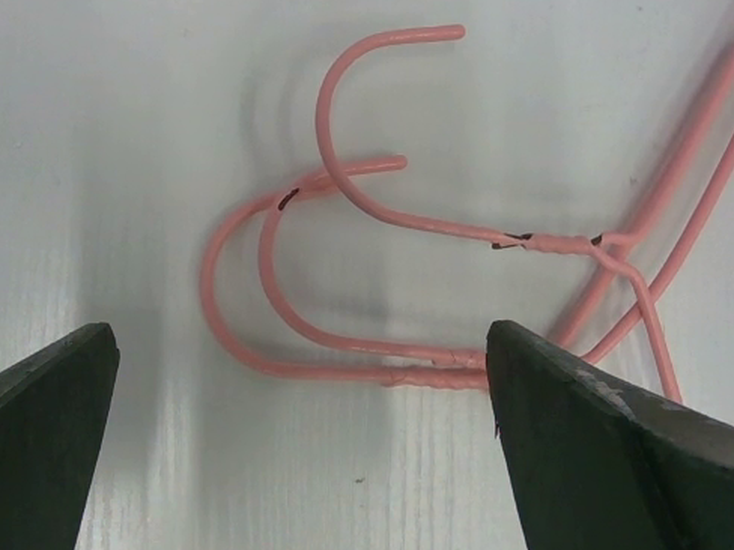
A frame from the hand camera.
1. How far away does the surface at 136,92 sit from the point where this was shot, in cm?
about 18.3 cm
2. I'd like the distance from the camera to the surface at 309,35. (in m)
about 0.194 m
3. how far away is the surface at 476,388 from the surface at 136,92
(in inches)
about 5.3 in
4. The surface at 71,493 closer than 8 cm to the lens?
no
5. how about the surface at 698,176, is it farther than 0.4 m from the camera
no
